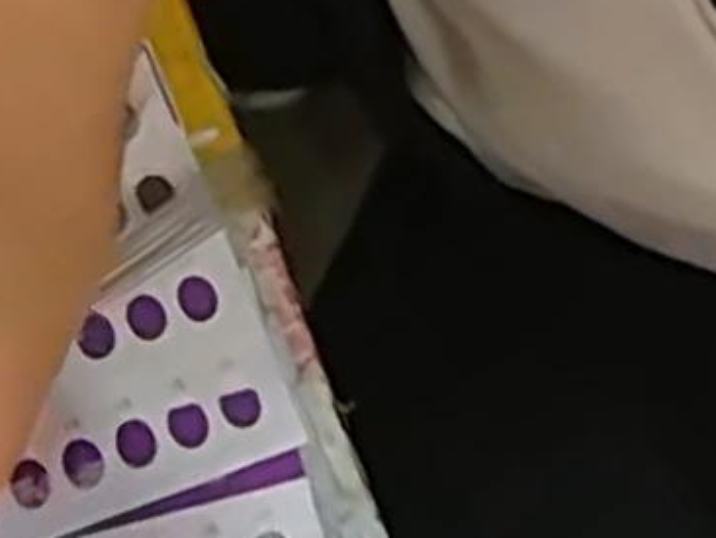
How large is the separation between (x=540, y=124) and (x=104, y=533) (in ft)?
0.564

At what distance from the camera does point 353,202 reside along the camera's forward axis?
544mm

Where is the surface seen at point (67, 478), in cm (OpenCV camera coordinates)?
(-7.0, 5.1, 32.7)

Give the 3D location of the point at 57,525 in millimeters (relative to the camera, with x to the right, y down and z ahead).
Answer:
(-72, 61, 323)

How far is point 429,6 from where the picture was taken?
42.1cm

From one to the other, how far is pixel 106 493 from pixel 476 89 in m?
0.173

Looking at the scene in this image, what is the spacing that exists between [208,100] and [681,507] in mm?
238

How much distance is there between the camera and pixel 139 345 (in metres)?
0.337

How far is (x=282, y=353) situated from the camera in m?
0.343

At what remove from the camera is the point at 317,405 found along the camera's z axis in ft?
1.124

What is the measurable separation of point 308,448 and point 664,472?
0.199 metres

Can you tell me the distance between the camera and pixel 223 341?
13.41 inches

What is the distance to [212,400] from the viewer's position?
0.336 meters

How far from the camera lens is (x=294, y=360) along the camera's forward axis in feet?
1.127

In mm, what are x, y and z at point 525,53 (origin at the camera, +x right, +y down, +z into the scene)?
(47, -61, 390)

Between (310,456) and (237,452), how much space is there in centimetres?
1.8

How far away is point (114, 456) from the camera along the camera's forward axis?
330mm
